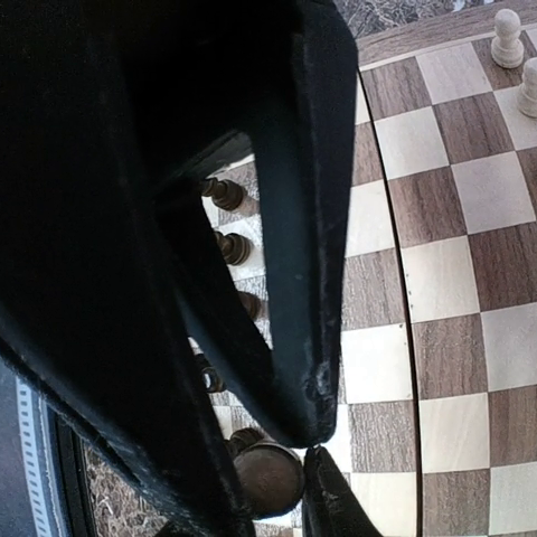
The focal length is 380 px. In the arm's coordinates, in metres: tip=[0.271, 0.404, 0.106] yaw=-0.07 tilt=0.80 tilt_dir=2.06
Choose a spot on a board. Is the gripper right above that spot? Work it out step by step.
Board: pixel (463, 439)
Going straight down, the gripper lands at: (343, 421)
Offset right in the image ≈ 0.051 m
Offset up in the image ≈ -0.006 m
Image right, in the arm's axes = (cos(yaw), sin(yaw)) = (cos(-0.07), sin(-0.07)) = (0.998, -0.070)
Image up, in the arm's axes = (-sin(yaw), cos(yaw)) = (0.070, 0.998)
Move = offset right * image right + offset up * image up = 0.051 * (0.998, -0.070) + (-0.006) * (0.070, 0.998) = (0.050, -0.010) m
New position = tip + move = (0.271, 0.404) + (0.050, -0.010) = (0.321, 0.394) m
Length of the move = sqrt(0.050^2 + (-0.010)^2) = 0.051 m
Lined up (within 0.02 m)? 0.051 >= 0.02, so no
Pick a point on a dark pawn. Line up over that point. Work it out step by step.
Dark pawn: pixel (225, 192)
Going straight down, the gripper lands at: (343, 421)
Offset right in the image ≈ -0.053 m
Offset up in the image ≈ 0.108 m
Image right, in the arm's axes = (cos(yaw), sin(yaw)) = (cos(-0.07), sin(-0.07)) = (0.998, -0.070)
Image up, in the arm's axes = (-sin(yaw), cos(yaw)) = (0.070, 0.998)
Move = offset right * image right + offset up * image up = -0.053 * (0.998, -0.070) + 0.108 * (0.070, 0.998) = (-0.045, 0.111) m
New position = tip + move = (0.271, 0.404) + (-0.045, 0.111) = (0.226, 0.515) m
Length of the move = sqrt((-0.045)^2 + 0.111^2) = 0.120 m
Lined up before moving (within 0.02 m)? 0.120 >= 0.02, so no
